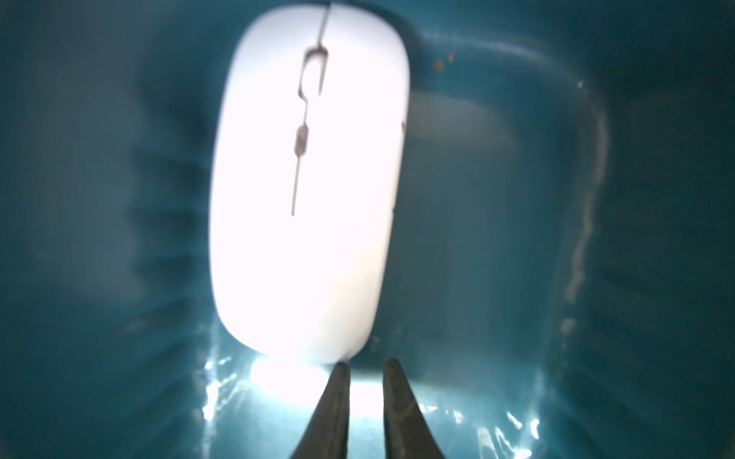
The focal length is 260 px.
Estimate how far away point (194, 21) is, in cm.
7.1
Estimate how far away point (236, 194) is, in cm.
7.5
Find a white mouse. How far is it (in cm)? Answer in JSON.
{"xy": [299, 227], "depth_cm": 7.6}
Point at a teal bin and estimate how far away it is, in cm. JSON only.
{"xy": [555, 321], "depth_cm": 9.4}
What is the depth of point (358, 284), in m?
0.080
